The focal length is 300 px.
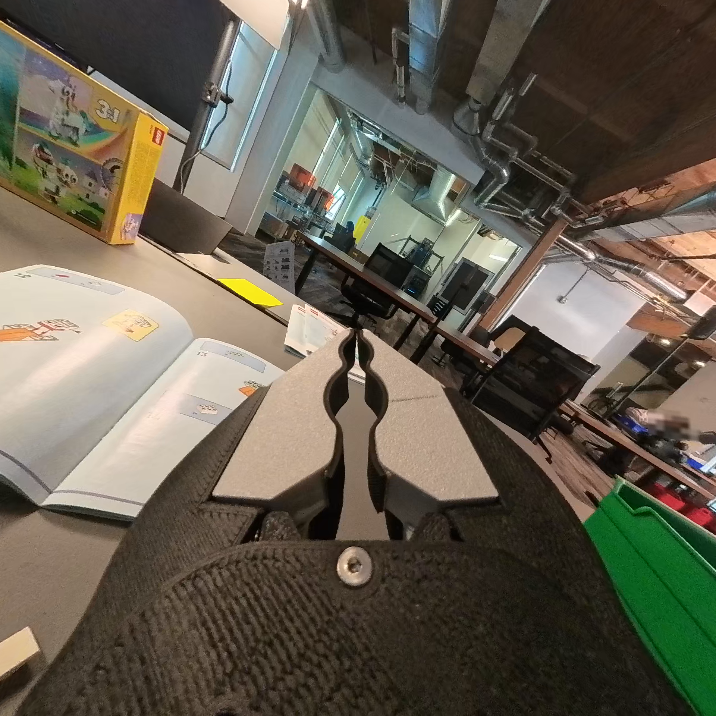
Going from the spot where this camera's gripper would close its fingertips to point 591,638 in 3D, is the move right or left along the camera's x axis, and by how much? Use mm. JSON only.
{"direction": "right", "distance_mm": 33}

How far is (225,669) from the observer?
4.0cm

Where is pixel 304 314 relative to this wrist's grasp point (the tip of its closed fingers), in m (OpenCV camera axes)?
(-0.085, -0.056, 0.325)

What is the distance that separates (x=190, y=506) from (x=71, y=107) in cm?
43.7

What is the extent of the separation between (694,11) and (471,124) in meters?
2.180

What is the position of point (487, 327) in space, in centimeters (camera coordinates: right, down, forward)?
(210.9, -49.9, 487.4)

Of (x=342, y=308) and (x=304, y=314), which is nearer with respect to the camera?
(x=304, y=314)

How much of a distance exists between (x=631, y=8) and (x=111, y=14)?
137.35 inches

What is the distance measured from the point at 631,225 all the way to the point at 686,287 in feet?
8.475

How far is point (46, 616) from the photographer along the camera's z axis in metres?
0.096

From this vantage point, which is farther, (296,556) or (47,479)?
(47,479)

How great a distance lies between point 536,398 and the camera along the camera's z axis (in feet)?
6.209

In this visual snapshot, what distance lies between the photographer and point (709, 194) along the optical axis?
98.93 inches

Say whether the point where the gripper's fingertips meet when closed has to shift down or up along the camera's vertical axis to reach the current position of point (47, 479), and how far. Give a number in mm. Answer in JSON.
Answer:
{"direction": "down", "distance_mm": 63}

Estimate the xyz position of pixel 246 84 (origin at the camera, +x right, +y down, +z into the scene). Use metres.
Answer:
(-1.466, -3.597, 3.955)

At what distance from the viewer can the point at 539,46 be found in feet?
9.434

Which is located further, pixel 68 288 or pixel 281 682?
pixel 68 288

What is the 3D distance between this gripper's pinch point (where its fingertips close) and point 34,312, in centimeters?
19.4

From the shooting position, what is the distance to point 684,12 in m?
1.975

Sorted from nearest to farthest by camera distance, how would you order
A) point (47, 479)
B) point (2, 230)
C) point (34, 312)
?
1. point (47, 479)
2. point (34, 312)
3. point (2, 230)

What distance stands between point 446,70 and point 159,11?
3.649m

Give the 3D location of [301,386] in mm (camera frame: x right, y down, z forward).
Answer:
(-18, 9, 97)

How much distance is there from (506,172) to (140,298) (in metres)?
5.075

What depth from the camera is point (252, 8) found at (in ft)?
1.797

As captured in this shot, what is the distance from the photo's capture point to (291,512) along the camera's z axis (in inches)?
2.64

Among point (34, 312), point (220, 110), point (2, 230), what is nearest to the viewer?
point (34, 312)

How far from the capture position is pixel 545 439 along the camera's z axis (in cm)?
410.7
